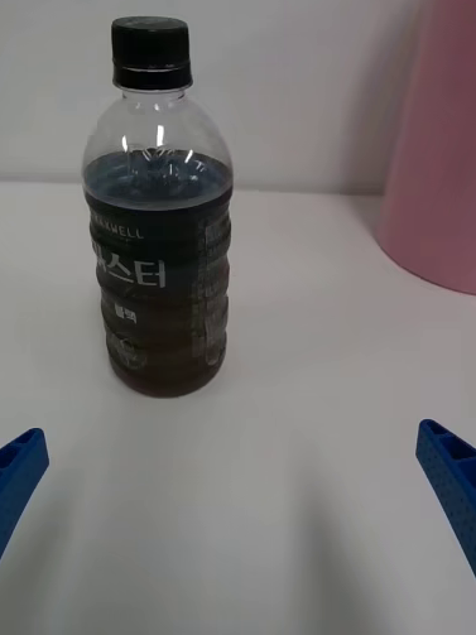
Input: whats closer to the camera the spot at (460, 119) or the bottle seen at (159, 215)
Output: bottle seen at (159, 215)
Input: Would you say the spot at (337, 611) lies more than 30 centimeters from where the camera is? Return a boolean.
Output: false
Input: Can you tell how far the spot at (54, 279) is from the camera? I need it in cm.
Output: 36.8
Input: How much farther off is the spot at (171, 513) than the spot at (123, 34)? I need it in cm.
Output: 4.4
Input: Now find how far the spot at (105, 313) is from the bottle seen at (159, 215). I need it in cm.
Output: 7.9
Input: Where along the depth axis is the spot at (105, 313), counting from the camera? I need it in cm.
Output: 26.0
